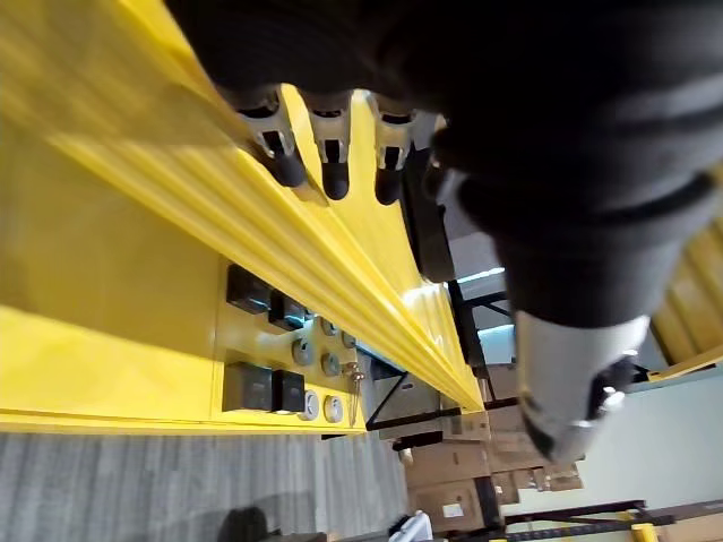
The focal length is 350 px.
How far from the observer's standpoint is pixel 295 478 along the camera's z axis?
49.13 inches

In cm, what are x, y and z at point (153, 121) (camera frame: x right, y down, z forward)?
(-6.8, -4.8, 12.1)

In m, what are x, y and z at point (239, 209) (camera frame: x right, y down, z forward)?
(-0.052, -0.026, 0.154)

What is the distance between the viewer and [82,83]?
0.360 feet

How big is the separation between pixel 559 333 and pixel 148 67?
0.145 m

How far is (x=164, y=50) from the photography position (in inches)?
4.55

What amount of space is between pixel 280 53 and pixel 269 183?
8.5 cm

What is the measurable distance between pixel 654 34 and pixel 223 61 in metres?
0.069

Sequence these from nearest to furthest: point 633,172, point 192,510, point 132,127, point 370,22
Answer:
1. point 633,172
2. point 370,22
3. point 132,127
4. point 192,510

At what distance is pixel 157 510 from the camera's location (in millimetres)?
783

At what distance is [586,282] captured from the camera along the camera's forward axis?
73mm

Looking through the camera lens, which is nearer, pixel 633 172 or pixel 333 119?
pixel 633 172

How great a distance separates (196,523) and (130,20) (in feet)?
3.540

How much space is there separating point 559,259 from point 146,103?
5.22 inches

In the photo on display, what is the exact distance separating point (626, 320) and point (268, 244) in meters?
0.145

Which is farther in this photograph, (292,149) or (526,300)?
(292,149)

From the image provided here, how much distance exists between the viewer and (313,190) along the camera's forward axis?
0.184 m

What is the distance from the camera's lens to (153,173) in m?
0.129

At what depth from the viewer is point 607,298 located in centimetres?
7.4

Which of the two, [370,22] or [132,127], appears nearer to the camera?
[370,22]

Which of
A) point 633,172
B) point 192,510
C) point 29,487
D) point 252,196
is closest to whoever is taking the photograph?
point 633,172

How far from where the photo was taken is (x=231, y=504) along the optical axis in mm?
961

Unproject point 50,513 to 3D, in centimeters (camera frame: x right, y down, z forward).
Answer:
(-54.6, 42.5, 60.3)
